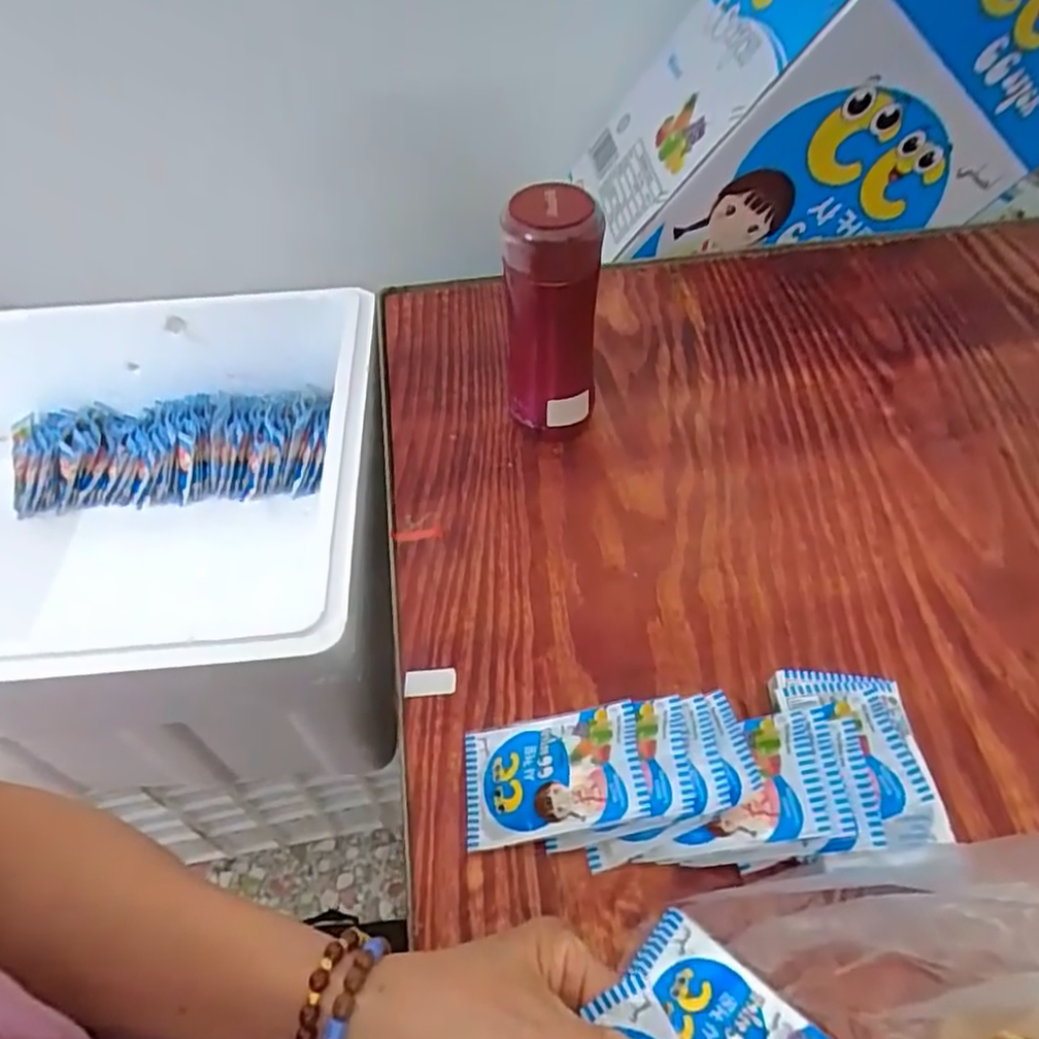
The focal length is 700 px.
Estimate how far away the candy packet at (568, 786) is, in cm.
39.2
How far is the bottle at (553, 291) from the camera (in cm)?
52.1
